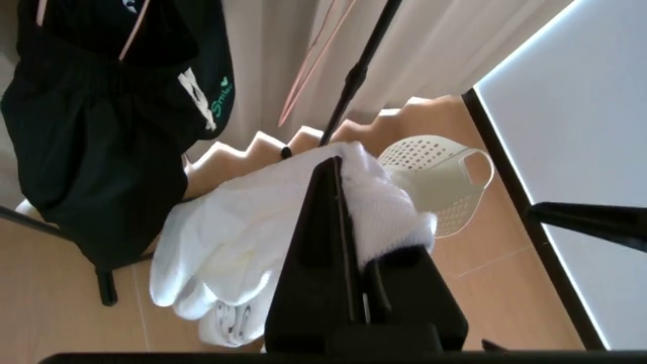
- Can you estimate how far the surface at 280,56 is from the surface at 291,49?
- 48 mm
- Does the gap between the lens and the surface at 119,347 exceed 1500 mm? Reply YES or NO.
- NO
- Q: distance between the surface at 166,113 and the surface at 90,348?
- 1061 mm
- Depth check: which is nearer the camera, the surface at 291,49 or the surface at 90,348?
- the surface at 291,49
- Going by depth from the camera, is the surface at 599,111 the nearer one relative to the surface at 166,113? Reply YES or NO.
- NO
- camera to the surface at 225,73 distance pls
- 724 mm
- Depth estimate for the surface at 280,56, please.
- 924 mm
